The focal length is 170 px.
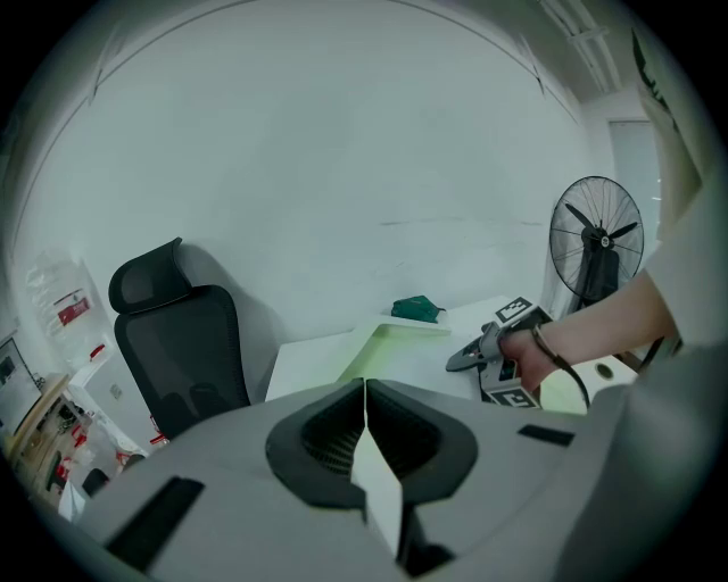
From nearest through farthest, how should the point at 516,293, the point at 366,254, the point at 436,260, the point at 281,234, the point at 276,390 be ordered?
the point at 276,390
the point at 281,234
the point at 366,254
the point at 436,260
the point at 516,293

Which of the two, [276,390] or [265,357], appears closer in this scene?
[276,390]

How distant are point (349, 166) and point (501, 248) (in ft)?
2.265

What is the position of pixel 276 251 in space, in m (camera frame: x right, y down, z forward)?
(-0.248, -0.114, 0.453)

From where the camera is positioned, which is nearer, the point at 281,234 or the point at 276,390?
the point at 276,390

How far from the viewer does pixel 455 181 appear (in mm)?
496

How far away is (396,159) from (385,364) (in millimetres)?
578

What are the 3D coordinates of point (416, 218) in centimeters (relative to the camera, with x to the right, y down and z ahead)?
(16.9, -23.4, 51.1)

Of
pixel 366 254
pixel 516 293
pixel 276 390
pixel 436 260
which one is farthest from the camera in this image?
pixel 516 293

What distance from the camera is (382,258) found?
0.529 m

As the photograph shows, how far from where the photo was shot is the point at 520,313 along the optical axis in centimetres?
19.4

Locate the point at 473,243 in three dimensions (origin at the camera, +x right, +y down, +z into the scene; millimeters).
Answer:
(424, -185, 585)

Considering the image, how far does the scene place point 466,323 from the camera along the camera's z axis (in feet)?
1.623

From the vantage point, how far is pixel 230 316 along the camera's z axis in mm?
375

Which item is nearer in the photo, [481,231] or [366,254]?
[366,254]

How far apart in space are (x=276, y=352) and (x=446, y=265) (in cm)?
68.6

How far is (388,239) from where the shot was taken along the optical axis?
1.685ft

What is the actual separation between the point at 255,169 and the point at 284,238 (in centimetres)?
21.1

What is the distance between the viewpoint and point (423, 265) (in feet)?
1.859

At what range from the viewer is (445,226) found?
0.541 m

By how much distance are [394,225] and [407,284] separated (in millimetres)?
202

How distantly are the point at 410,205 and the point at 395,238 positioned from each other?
0.379 ft

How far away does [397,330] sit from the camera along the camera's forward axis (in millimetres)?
472
